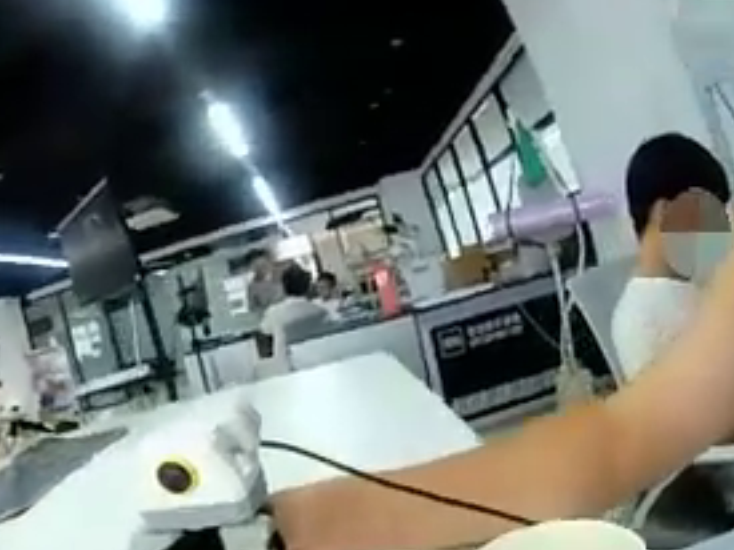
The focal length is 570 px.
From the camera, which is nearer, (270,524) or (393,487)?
(270,524)

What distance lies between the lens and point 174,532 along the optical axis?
0.308 meters

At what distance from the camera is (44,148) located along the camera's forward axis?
3.605 meters

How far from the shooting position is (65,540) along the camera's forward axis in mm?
575

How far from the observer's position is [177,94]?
12.217 ft

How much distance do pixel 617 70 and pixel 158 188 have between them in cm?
438.9

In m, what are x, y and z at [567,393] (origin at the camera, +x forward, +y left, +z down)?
(2.925, -1.129, 0.588)

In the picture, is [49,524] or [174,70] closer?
[49,524]

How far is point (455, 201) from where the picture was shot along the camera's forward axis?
637.7 cm

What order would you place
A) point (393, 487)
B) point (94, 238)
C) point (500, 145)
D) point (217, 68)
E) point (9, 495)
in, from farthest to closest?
1. point (500, 145)
2. point (217, 68)
3. point (94, 238)
4. point (9, 495)
5. point (393, 487)

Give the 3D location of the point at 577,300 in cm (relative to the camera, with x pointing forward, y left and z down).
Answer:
(111.5, -44.3, 3.8)

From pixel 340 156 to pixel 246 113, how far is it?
1.507 meters

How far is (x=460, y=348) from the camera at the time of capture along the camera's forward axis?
310.7 centimetres

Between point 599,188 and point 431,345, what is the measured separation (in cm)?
127.8

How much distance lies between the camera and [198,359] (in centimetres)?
471.4

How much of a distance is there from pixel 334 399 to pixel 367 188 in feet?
15.777

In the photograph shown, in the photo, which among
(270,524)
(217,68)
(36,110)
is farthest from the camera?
(217,68)

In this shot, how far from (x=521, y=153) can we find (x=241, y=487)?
2880mm

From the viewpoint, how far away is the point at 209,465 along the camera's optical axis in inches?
11.82

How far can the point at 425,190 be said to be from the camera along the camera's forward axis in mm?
6403

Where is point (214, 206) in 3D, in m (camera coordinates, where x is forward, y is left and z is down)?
(5.427, 1.475, -0.682)

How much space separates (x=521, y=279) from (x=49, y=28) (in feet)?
9.509
